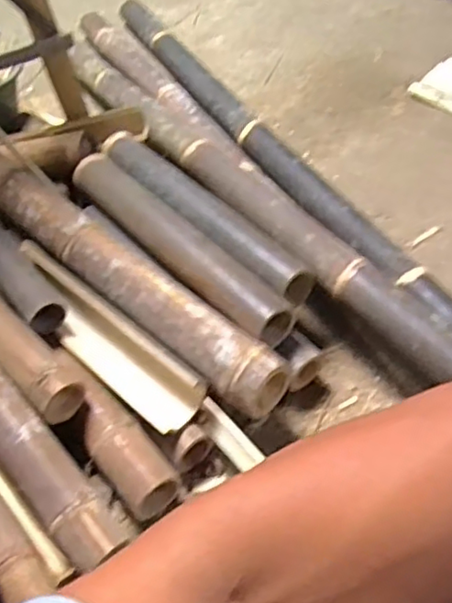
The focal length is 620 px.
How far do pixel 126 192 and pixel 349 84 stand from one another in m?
0.719

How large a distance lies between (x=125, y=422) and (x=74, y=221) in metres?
0.354

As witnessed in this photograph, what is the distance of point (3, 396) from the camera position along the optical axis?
79.5cm

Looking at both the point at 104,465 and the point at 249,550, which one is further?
the point at 104,465

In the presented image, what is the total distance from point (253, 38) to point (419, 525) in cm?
159.9

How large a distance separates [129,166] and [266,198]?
262 mm

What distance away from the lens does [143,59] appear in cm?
149.4

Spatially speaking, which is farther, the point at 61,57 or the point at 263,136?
the point at 263,136

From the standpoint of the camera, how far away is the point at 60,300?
92.5 cm

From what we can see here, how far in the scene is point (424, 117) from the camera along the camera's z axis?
135.7cm

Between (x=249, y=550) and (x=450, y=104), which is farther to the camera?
(x=450, y=104)

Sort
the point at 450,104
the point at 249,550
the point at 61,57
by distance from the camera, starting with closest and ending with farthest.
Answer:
1. the point at 249,550
2. the point at 61,57
3. the point at 450,104

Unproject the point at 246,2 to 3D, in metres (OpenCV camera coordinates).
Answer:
(0.059, -0.886, 1.773)

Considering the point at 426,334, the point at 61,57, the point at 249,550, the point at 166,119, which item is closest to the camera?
the point at 249,550

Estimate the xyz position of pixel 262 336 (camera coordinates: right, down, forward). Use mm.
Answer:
(52, 49, 880)

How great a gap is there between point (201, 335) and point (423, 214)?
55.8cm

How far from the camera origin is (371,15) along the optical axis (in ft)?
5.461

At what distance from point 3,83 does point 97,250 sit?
56.8cm

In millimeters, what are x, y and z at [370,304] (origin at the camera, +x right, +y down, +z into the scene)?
(200, 3, 849)

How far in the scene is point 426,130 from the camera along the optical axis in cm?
132.9

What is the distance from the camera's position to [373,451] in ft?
0.887

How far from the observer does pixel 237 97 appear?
4.642ft

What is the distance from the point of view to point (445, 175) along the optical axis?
1.217m
